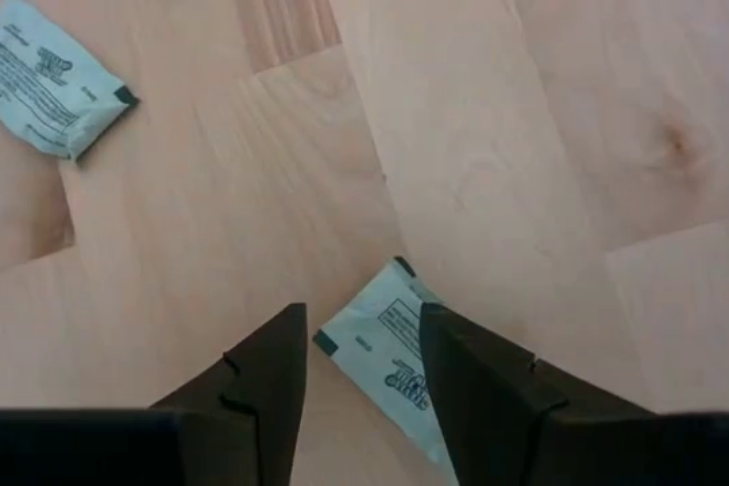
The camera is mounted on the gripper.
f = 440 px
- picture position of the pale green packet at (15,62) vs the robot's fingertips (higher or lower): Higher
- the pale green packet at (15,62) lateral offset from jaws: Left 10.8 centimeters
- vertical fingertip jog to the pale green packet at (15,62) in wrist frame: Up 6.2 centimeters
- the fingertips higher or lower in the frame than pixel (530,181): Lower
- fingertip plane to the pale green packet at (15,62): 5.4 centimeters
